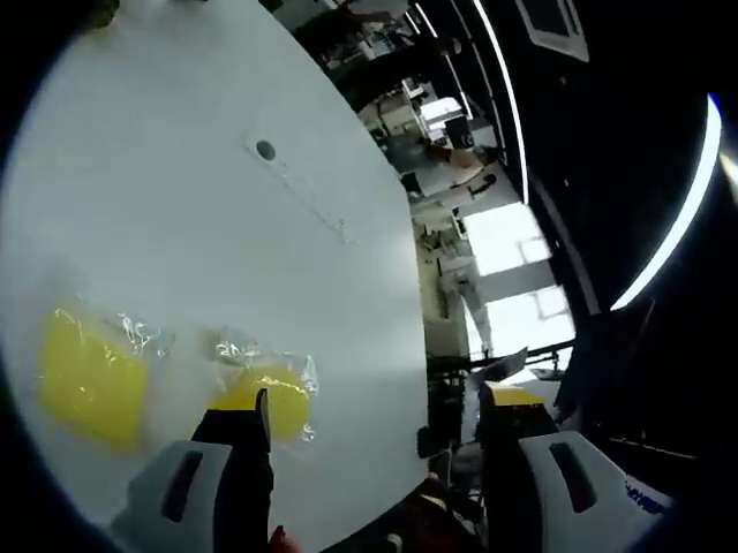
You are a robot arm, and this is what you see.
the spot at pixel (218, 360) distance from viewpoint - 20 centimeters
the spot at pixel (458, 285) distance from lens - 474 centimeters
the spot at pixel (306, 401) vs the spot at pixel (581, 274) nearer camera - the spot at pixel (306, 401)
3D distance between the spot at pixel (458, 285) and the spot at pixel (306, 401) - 484 centimeters
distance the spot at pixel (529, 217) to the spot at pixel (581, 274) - 225 centimeters
